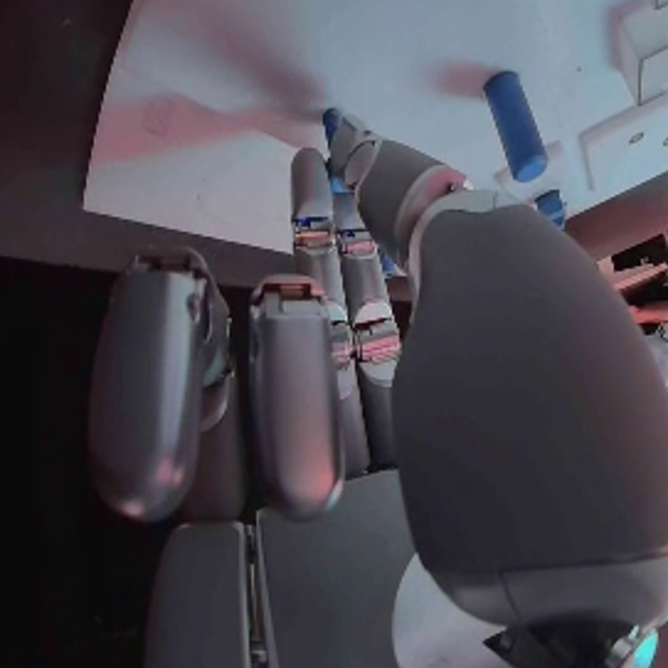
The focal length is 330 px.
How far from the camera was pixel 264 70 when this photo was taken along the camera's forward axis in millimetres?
108

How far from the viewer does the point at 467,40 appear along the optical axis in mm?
99

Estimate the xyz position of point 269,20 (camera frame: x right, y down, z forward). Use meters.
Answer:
(-0.026, -0.080, 0.090)

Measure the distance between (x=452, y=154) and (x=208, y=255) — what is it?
195 mm

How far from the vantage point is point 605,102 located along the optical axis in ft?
0.427

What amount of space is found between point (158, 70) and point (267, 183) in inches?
3.72

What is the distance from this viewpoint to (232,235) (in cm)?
24.1

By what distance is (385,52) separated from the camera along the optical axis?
0.105 meters

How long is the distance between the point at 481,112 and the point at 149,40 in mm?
146

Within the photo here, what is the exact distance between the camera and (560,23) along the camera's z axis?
0.090 meters

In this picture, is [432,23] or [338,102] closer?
[432,23]

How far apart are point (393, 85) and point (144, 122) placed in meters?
0.117

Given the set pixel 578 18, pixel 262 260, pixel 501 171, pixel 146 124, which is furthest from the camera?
pixel 262 260

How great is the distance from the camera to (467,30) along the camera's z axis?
95 millimetres

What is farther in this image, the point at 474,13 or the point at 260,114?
the point at 260,114

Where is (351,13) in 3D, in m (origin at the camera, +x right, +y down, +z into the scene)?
(0.001, -0.084, 0.090)

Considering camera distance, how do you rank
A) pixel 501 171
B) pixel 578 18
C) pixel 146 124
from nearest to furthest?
1. pixel 578 18
2. pixel 146 124
3. pixel 501 171

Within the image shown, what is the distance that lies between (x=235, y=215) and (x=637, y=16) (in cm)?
24.8

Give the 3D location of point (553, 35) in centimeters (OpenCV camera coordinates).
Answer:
(9.0, -10.3, 9.6)

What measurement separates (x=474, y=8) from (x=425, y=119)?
5.4 cm

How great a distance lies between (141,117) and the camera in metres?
0.132

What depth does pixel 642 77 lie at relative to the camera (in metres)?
0.088

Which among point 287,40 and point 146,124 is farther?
point 146,124
